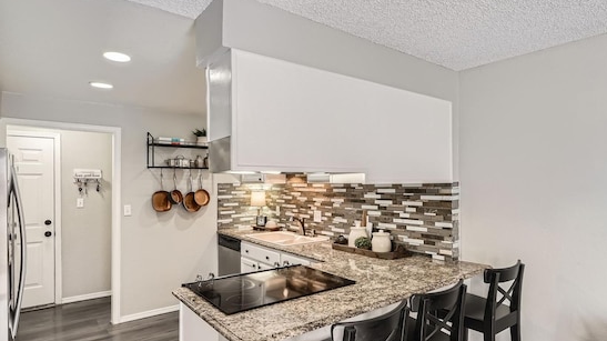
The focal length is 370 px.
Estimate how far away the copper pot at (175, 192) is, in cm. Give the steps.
Edges: (173, 170), (178, 204)
Real span ~ 39.0 cm
Apparent span = sqrt((178 - 173)**2 + (204 - 170)**2) = 34 px
Distance = focal length * real span / apparent span = 370 * 39.0 / 34 = 424.4 cm
